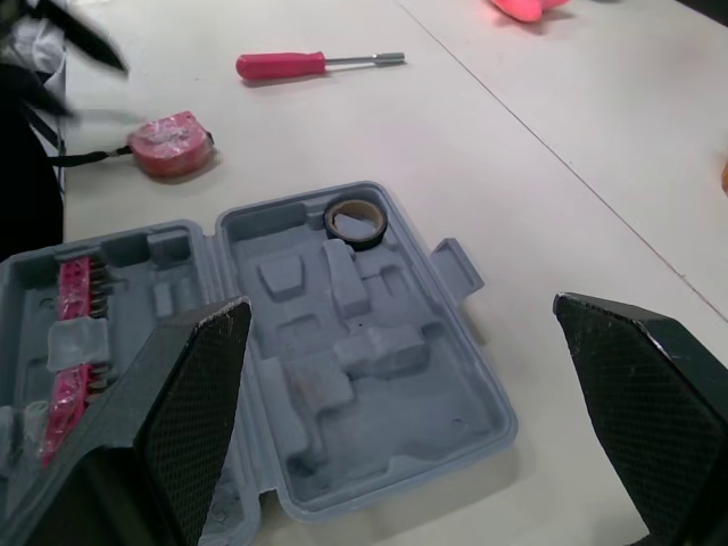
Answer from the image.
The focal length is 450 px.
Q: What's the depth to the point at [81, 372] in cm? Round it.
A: 23
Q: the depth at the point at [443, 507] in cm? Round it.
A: 21
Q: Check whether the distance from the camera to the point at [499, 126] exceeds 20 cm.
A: Yes.
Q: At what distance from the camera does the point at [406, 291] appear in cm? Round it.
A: 28
